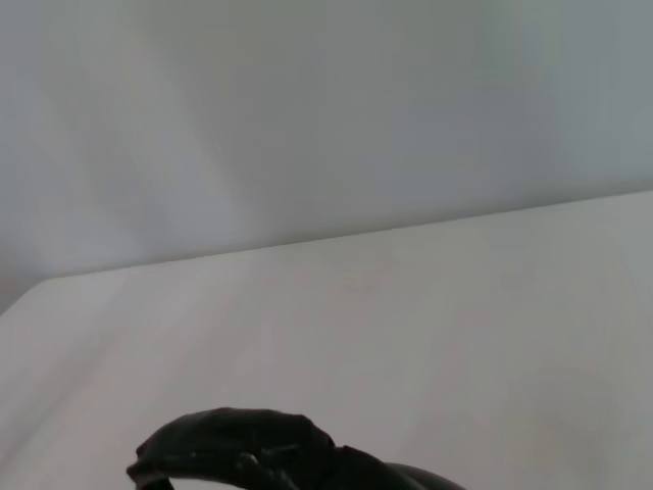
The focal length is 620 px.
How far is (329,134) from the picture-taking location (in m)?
0.507

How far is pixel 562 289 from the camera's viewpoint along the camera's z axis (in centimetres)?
38.3

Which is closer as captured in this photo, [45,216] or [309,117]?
[309,117]

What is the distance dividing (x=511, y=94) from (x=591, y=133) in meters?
0.061

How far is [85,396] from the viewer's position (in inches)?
21.31

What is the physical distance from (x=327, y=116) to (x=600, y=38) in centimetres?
20.4

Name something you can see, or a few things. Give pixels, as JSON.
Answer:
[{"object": "ribbed black arched handle", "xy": [240, 451]}]

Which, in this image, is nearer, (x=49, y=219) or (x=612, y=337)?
(x=612, y=337)

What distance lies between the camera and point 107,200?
0.670 meters

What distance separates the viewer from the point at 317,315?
1.565ft

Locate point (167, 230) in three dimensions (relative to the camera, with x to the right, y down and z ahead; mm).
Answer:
(-179, -18, 670)

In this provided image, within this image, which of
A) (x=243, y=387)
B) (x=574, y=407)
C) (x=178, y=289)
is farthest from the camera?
(x=178, y=289)

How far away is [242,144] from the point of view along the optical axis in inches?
21.60

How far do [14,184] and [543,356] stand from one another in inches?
24.04

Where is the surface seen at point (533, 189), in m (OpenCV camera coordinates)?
(0.152, -0.044, 0.474)

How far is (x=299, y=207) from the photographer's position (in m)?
0.576

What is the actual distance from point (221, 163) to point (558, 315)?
0.335 m

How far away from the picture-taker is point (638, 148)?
424 millimetres
